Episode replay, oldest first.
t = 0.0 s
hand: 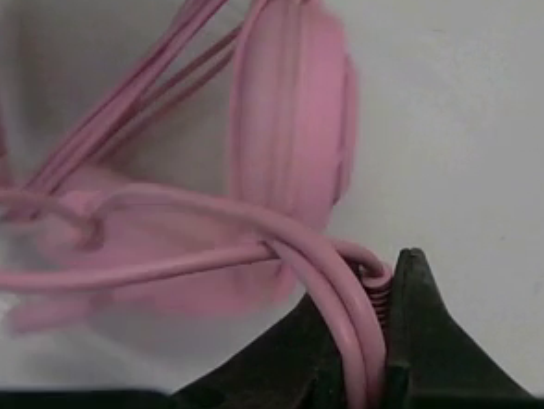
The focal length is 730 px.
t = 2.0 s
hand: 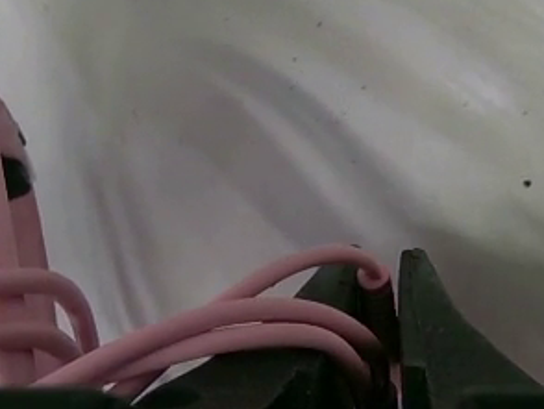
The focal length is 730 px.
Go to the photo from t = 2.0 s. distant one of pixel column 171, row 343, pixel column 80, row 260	Pixel column 80, row 260
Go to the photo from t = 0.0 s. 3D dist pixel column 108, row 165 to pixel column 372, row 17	18.6cm
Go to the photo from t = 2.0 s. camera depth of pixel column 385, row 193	15.6cm
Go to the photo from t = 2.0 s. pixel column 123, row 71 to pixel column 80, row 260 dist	9.7cm
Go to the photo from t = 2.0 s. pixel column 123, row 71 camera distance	22.8cm
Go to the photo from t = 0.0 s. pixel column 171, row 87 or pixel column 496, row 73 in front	Pixel column 171, row 87
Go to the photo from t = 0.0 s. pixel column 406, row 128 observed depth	43.6cm
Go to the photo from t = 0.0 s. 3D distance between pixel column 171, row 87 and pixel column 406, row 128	14.0cm
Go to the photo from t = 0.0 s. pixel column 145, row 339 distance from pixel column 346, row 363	28.6cm
